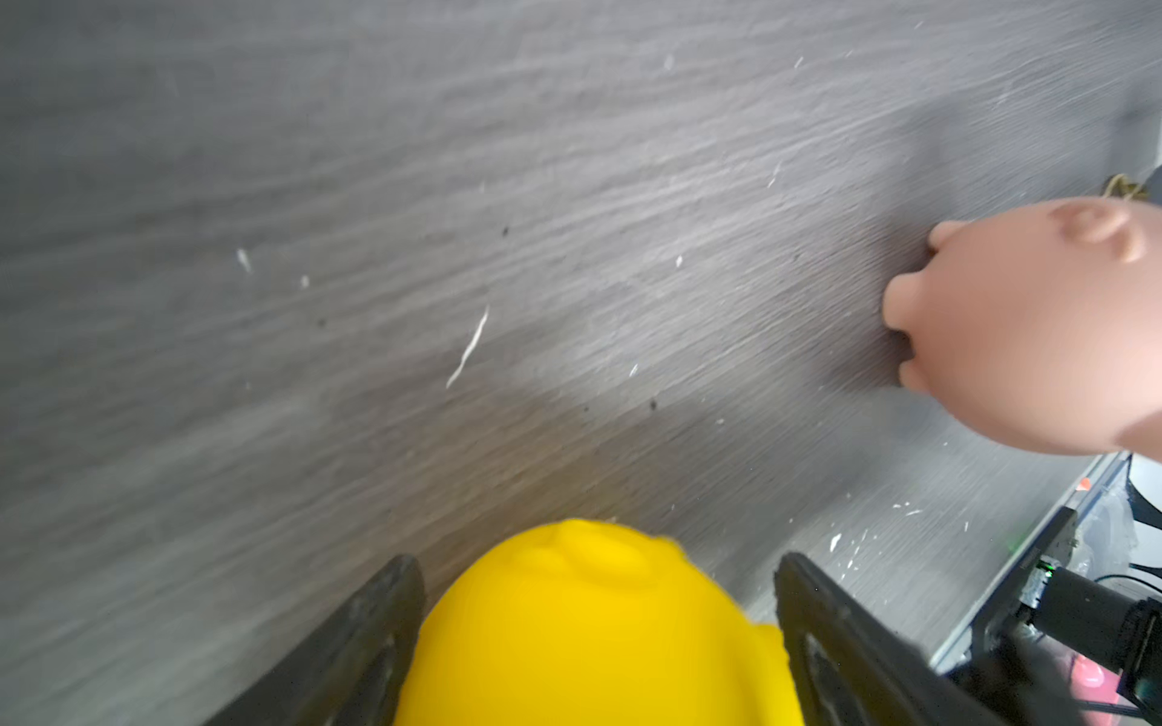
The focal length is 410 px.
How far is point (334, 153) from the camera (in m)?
0.100
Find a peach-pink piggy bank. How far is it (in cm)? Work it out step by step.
Location: (1030, 308)
Opposite edges: (1022, 207), (1022, 448)
Size in the image = 448 - 207 = 241 px
Physical size ~ 10.1 cm
Depth = focal length * physical size / size in the image = 410 * 10.1 / 241 = 17.2 cm
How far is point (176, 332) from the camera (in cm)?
9.2
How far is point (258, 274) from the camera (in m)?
0.097
